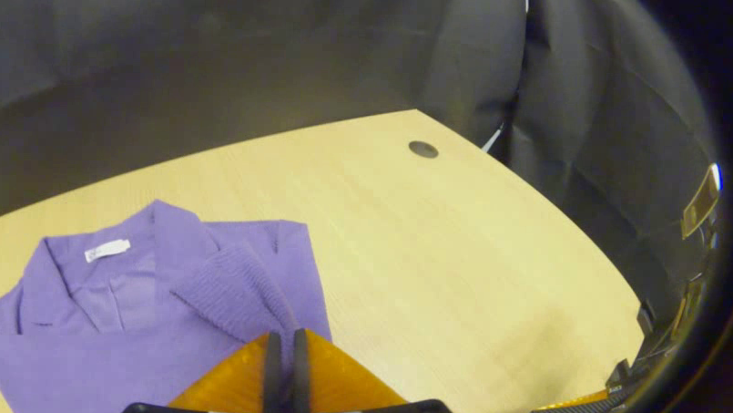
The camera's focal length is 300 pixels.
What distance is the spot at (471, 51) from the camera at in inches? Number only.
17.2
Depth reading at the spot at (457, 359) in inches? Number only.
9.2
Using depth, how far is the spot at (320, 315) from the spot at (330, 213) in inches? Number only.
5.8
which is nearer, the spot at (97, 51) or the spot at (201, 88)
spot at (97, 51)
Is the spot at (320, 315) at a shallower depth than the spot at (330, 213)?
yep
